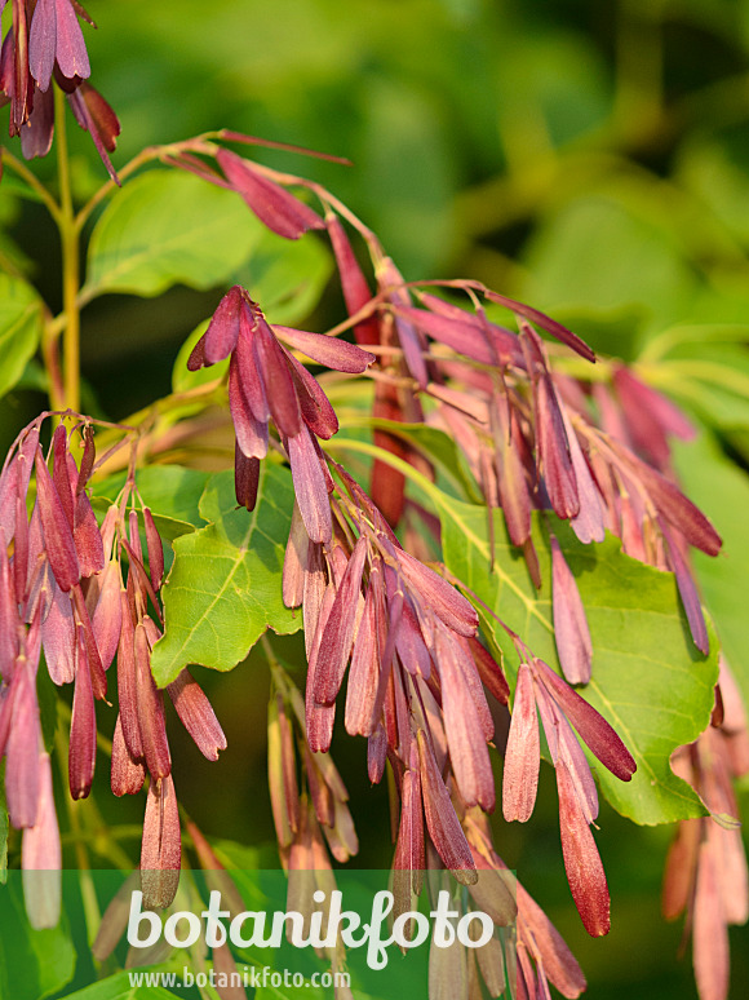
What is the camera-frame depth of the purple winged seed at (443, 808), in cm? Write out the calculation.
Edges: (418, 730), (474, 882)
Real size across the view ≈ 2.4 cm
Size in pixels = √((474 − 418)² + (882 − 730)²) = 162 px
Focal length ≈ 4570 px
Distance from the camera = focal length × real size / size in pixels = 4570 × 2.4 / 162 = 67.7 cm
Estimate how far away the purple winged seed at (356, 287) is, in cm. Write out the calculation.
Edges: (334, 215), (369, 344)
Real size across the view ≈ 2.1 cm
Size in pixels = √((369 − 334)² + (344 − 215)²) = 134 px
Distance from the camera = focal length × real size / size in pixels = 4570 × 2.1 / 134 = 71.6 cm
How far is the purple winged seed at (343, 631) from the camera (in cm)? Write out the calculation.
Edges: (363, 536), (321, 704)
Real size across the view ≈ 2.6 cm
Size in pixels = √((363 − 321)² + (704 − 536)²) = 173 px
Distance from the camera = focal length × real size / size in pixels = 4570 × 2.6 / 173 = 68.7 cm
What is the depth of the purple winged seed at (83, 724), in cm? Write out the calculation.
Edges: (81, 628), (75, 799)
Real size across the view ≈ 2.6 cm
Size in pixels = √((81 − 75)² + (799 − 628)²) = 171 px
Distance from the camera = focal length × real size / size in pixels = 4570 × 2.6 / 171 = 69.5 cm
